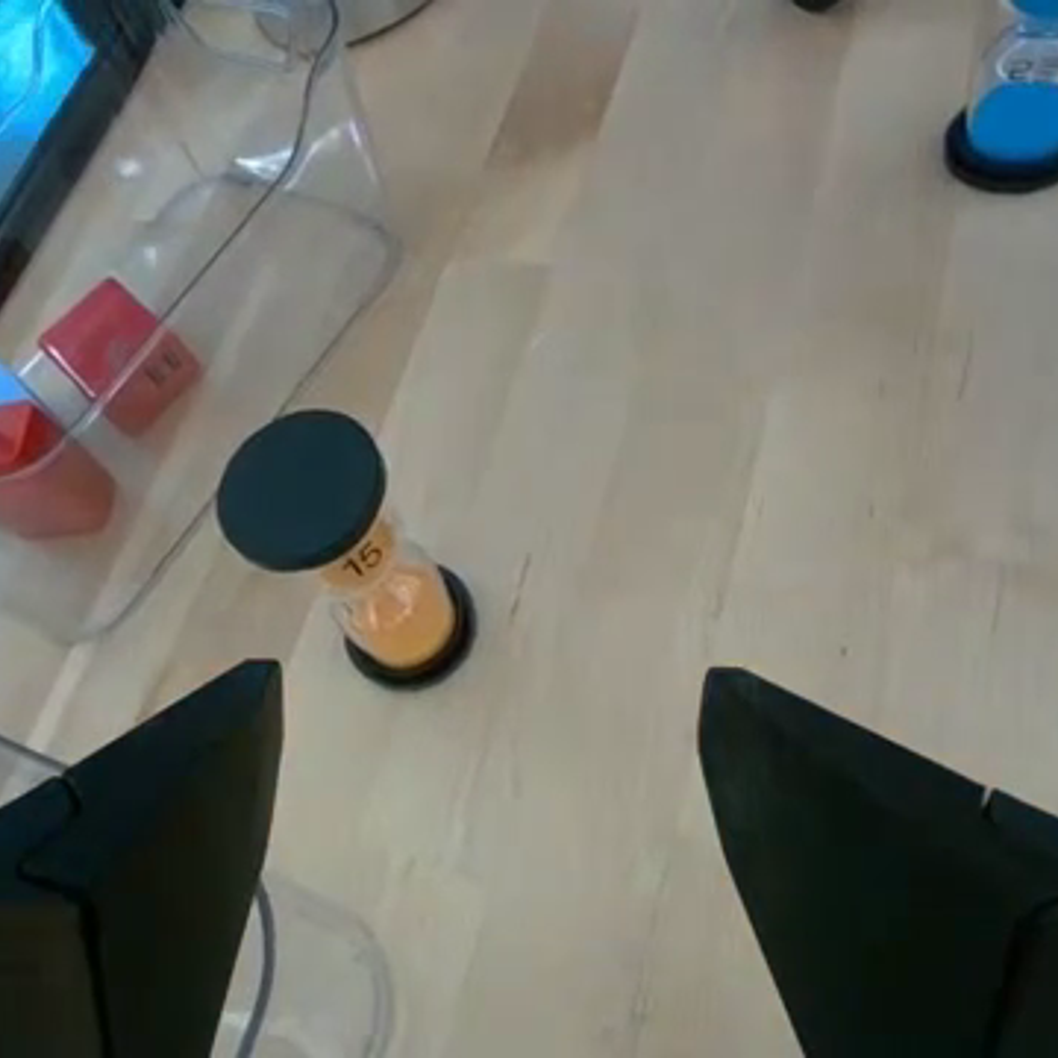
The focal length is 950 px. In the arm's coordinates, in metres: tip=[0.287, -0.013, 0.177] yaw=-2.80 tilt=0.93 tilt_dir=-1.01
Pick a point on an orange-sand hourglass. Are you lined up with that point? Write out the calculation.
Orange-sand hourglass: at (304, 512)
Spot straight below the gripper: (626, 946)
Gap right in the picture: about -0.063 m
Gap up in the picture: about 0.092 m
Picture right, in the arm's axes = (cos(yaw), sin(yaw)) = (cos(-2.80), sin(-2.80)) = (-0.942, -0.335)
Picture up, in the arm's axes = (-sin(yaw), cos(yaw)) = (0.335, -0.942)
Move = gap right * picture right + gap up * picture up = -0.063 * (-0.942, -0.335) + 0.092 * (0.335, -0.942) = (0.090, -0.066) m
Goal = tip + move = (0.287, -0.013) + (0.090, -0.066) = (0.377, -0.079) m
Length of the move = sqrt(0.090^2 + (-0.066)^2) = 0.112 m
Lined up (within 0.02 m)? 0.112 >= 0.02, so no
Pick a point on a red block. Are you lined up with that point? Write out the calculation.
Red block: at (107, 327)
Spot straight below the gripper: (626, 946)
Gap right in the picture: about -0.189 m
Gap up in the picture: about 0.253 m
Picture right, in the arm's axes = (cos(yaw), sin(yaw)) = (cos(-2.80), sin(-2.80)) = (-0.942, -0.335)
Picture up, in the arm's axes = (-sin(yaw), cos(yaw)) = (0.335, -0.942)
Move = gap right * picture right + gap up * picture up = -0.189 * (-0.942, -0.335) + 0.253 * (0.335, -0.942) = (0.263, -0.175) m
Goal = tip + move = (0.287, -0.013) + (0.263, -0.175) = (0.550, -0.188) m
Length of the move = sqrt(0.263^2 + (-0.175)^2) = 0.316 m
Lined up (within 0.02 m)? 0.316 >= 0.02, so no
